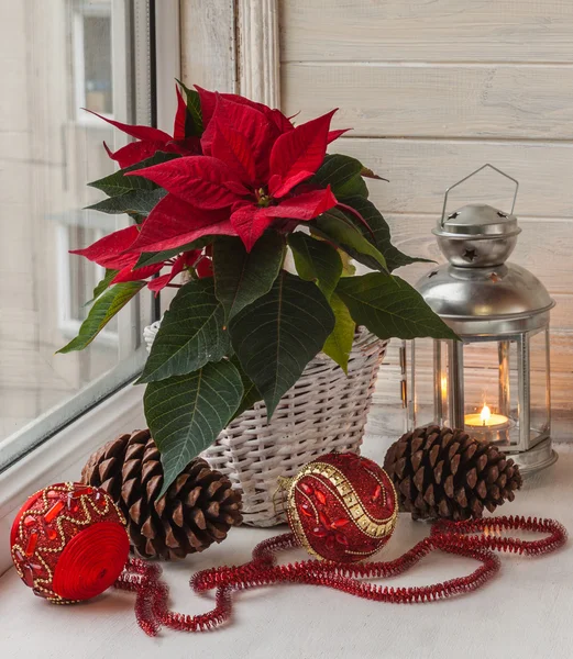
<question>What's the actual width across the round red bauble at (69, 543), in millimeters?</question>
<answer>77</answer>
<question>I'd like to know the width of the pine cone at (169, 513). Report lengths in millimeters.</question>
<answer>77</answer>
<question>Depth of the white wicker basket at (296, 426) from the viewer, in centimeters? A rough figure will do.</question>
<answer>100</answer>
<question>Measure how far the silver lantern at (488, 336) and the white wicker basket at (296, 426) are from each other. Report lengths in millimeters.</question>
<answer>202</answer>
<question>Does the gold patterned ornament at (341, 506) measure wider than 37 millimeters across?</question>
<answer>Yes.</answer>
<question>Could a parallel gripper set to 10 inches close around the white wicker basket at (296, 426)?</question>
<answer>Yes.</answer>
